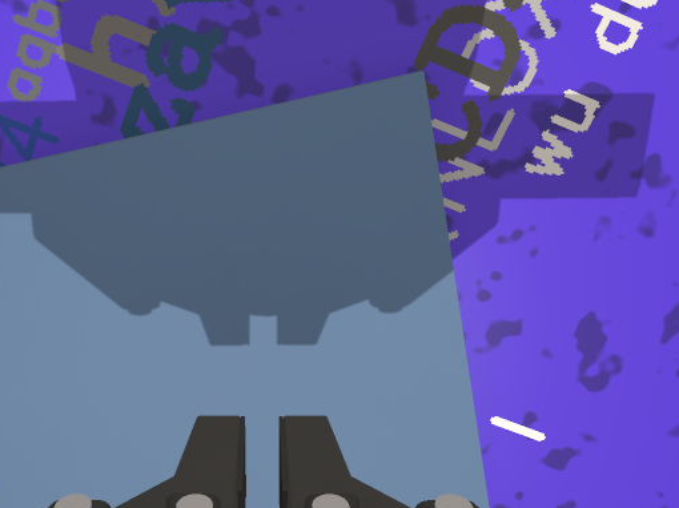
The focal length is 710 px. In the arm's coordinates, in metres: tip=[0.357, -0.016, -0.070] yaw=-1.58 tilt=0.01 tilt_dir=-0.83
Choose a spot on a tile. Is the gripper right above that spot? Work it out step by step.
Tile: pixel (200, 305)
Spot straight below the gripper: (260, 368)
Gap right in the picture ≈ -0.012 m
Gap up in the picture ≈ 0.014 m
Picture right, in the arm's axes = (cos(yaw), sin(yaw)) = (cos(-1.58), sin(-1.58)) = (-0.009, -1.000)
Picture up, in the arm's axes = (-sin(yaw), cos(yaw)) = (1.000, -0.009)
Move = gap right × picture right + gap up × picture up = -0.012 × (-0.009, -1.000) + 0.014 × (1.000, -0.009) = (0.014, 0.012) m
New position = tip + move = (0.357, -0.016) + (0.014, 0.012) = (0.371, -0.004) m
Length of the move = √(0.014² + 0.012²) = 0.018 m
Lined up (within 0.02 m)? 0.018 < 0.02, so yes
